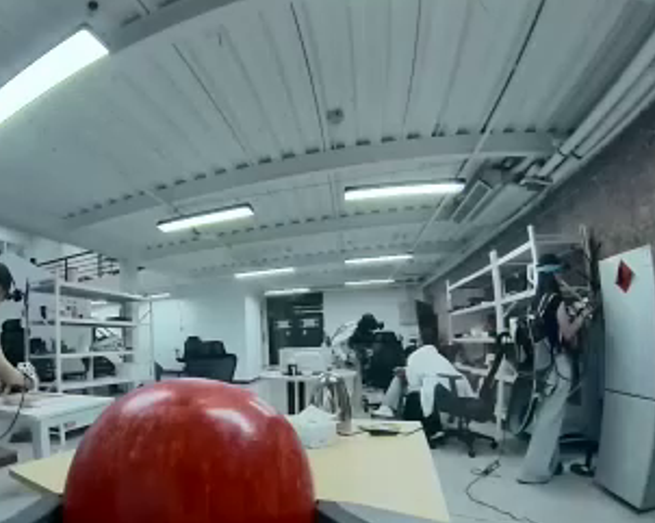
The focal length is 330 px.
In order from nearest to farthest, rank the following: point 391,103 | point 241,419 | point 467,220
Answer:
1. point 241,419
2. point 391,103
3. point 467,220

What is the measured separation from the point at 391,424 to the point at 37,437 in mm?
1564

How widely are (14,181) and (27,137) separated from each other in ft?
2.707

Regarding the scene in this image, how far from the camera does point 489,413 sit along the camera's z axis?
295.4 centimetres

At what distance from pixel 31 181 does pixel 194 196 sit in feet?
5.731

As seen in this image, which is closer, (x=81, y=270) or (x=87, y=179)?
(x=87, y=179)

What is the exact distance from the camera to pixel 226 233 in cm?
500.7

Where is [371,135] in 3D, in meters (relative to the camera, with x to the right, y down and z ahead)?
(0.439, -1.140, 3.194)

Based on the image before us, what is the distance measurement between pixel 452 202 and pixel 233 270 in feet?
11.005

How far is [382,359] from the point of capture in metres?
4.703

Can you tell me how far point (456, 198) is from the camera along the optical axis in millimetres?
4595

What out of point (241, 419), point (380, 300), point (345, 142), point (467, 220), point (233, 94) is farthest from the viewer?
point (380, 300)

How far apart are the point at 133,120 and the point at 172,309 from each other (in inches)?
152.70

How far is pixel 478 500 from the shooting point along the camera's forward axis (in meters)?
2.001

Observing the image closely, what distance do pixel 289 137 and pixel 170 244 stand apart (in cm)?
292.9

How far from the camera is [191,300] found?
17.628 feet

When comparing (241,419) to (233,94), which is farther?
(233,94)

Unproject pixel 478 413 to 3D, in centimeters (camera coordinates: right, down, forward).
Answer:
(147.5, 129.2, 296.2)

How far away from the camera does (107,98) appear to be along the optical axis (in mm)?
1970

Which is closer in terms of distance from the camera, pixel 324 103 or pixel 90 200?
pixel 324 103

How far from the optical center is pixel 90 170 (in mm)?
2673

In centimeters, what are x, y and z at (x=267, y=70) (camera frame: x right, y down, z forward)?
(-31.8, -131.9, 221.3)

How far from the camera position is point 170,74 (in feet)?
6.531
